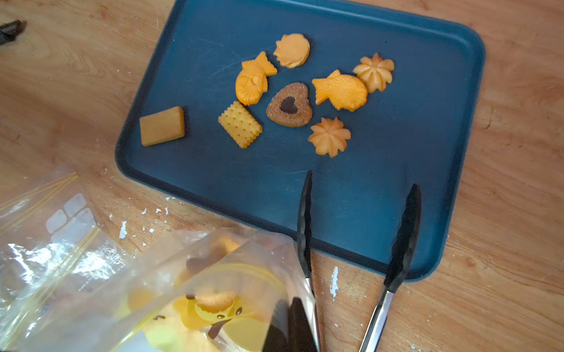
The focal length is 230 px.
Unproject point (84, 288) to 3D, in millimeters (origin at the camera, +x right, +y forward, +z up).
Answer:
(-228, 274, -122)

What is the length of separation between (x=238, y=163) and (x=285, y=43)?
144mm

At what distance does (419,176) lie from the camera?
0.798 feet

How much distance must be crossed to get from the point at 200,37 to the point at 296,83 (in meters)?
0.150

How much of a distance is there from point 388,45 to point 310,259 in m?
0.246

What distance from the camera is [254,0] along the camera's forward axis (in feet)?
1.023

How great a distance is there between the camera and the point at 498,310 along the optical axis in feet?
0.703

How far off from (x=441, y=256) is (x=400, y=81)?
181 mm

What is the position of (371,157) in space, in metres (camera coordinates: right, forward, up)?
(0.099, 0.254, 0.019)

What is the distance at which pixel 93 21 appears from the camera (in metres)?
0.356

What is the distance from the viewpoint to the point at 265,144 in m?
0.275

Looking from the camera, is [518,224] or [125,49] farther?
[125,49]

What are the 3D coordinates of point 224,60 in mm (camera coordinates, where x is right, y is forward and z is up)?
(-73, 303, 138)

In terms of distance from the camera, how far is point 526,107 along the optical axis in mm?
242

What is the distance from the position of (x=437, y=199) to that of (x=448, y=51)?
0.160m

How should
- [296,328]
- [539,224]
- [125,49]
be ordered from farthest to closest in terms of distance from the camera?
[125,49] > [539,224] > [296,328]

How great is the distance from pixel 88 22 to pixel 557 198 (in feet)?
2.047

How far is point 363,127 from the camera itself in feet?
0.857

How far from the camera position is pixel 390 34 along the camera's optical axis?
275mm

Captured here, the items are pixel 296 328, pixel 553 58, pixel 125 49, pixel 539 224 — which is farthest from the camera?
pixel 125 49

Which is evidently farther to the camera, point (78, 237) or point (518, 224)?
point (78, 237)

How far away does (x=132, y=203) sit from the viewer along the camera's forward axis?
294mm

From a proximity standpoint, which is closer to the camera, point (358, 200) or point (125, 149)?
point (358, 200)
